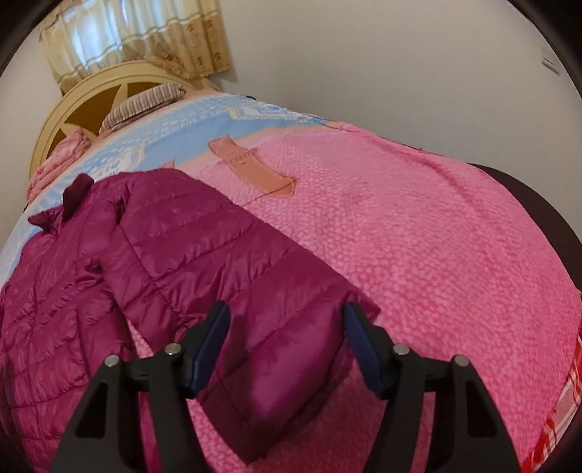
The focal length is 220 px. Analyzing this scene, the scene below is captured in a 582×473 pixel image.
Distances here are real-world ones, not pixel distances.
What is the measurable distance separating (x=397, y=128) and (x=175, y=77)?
154.1 cm

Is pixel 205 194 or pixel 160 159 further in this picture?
pixel 160 159

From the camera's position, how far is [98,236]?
0.20 meters

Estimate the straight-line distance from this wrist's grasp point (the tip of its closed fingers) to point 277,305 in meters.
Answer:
0.02

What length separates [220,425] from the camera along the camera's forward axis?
9.7cm

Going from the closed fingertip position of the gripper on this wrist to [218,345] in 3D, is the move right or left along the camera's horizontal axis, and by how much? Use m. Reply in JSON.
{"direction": "left", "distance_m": 0.032}

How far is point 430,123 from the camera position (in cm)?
73.3

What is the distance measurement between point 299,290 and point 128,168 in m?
0.54

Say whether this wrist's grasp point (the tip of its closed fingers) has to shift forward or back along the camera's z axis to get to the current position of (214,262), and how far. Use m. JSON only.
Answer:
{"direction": "forward", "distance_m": 0.046}

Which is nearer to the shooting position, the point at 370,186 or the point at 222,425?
the point at 222,425

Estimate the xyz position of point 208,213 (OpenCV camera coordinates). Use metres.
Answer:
(-0.077, -0.036, 0.215)

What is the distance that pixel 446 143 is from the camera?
0.72 metres

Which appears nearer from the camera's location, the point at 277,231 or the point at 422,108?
the point at 277,231

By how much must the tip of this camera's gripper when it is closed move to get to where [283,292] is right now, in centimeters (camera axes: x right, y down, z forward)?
(-0.2, -0.7, 2.1)

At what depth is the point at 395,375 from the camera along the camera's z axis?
6.4 cm

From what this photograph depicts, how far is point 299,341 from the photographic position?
0.12 metres

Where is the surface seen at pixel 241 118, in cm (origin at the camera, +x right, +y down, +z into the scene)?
(-11.7, -34.6, 51.7)

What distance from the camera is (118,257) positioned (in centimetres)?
17.7

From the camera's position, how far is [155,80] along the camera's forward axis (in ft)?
3.55

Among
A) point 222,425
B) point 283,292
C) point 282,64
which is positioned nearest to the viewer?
point 222,425

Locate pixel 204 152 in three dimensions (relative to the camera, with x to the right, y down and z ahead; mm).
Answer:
(-155, -186, 385)

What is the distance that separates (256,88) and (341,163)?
182.0cm

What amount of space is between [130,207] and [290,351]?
0.782 ft

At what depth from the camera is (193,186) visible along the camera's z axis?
0.25 metres

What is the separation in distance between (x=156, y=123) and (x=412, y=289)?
1.00 meters

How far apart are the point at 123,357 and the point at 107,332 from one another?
0.03 metres

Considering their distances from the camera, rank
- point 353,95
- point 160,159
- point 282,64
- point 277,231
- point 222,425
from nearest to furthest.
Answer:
point 222,425 < point 277,231 < point 160,159 < point 353,95 < point 282,64
